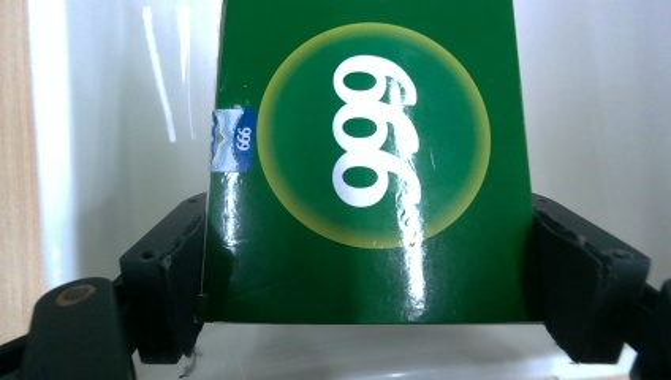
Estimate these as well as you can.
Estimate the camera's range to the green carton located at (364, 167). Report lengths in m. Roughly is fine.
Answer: 0.08 m
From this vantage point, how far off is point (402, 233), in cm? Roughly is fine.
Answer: 8 cm
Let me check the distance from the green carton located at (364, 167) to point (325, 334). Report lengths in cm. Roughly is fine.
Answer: 16 cm
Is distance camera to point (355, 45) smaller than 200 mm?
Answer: yep
